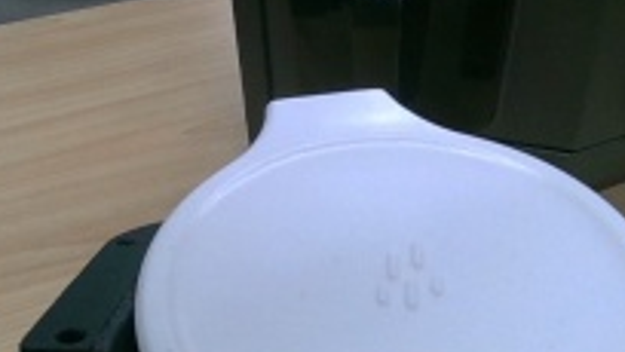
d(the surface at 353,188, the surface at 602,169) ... 9 in.
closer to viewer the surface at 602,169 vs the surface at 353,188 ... The surface at 353,188.
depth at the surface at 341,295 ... 3 in.
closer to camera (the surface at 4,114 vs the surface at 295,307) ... The surface at 295,307.
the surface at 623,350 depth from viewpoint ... 3 in.
